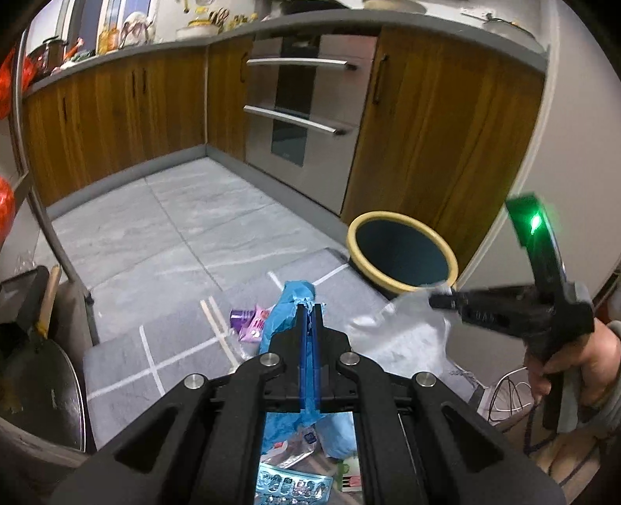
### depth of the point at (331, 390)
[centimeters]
About 6.6 centimeters.

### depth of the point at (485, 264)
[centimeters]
About 41.2 centimeters.

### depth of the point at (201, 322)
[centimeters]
About 33.2 centimeters.

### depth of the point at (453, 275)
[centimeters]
About 44.0 centimeters.

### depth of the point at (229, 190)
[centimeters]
About 109.3 centimeters.

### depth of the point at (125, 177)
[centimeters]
About 103.0 centimeters.

